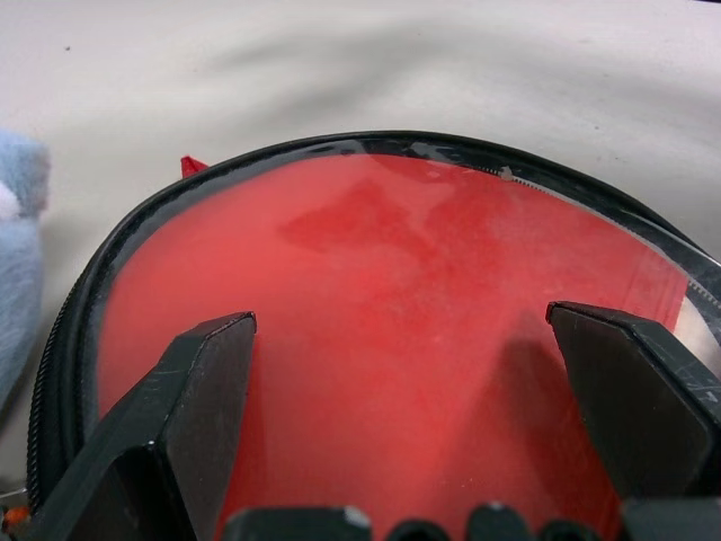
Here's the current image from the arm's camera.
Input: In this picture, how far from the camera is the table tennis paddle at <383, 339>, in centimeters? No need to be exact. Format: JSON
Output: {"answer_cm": 11}
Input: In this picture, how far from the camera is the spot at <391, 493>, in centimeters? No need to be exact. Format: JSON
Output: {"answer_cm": 9}
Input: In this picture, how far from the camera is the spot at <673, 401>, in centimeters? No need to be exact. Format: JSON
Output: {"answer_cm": 6}
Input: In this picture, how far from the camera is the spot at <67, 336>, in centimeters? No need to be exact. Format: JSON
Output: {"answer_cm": 10}
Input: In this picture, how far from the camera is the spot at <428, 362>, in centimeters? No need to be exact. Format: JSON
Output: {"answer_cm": 11}
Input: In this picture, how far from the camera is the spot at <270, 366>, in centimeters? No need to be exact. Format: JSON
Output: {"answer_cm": 11}
